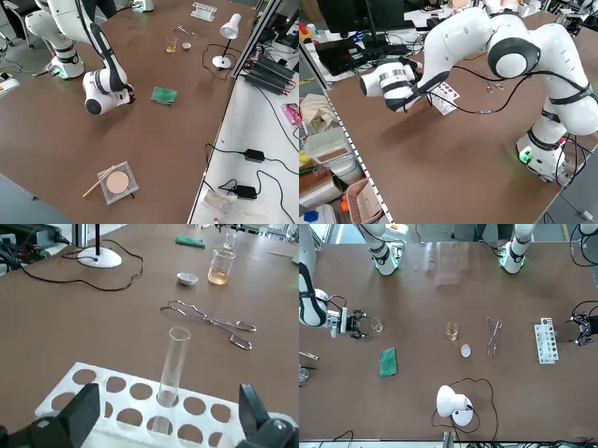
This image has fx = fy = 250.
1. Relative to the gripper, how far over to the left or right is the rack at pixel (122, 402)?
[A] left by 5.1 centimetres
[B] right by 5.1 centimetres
A
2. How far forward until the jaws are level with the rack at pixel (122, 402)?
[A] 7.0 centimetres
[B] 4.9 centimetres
A
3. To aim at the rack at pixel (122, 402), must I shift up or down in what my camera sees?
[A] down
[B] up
A
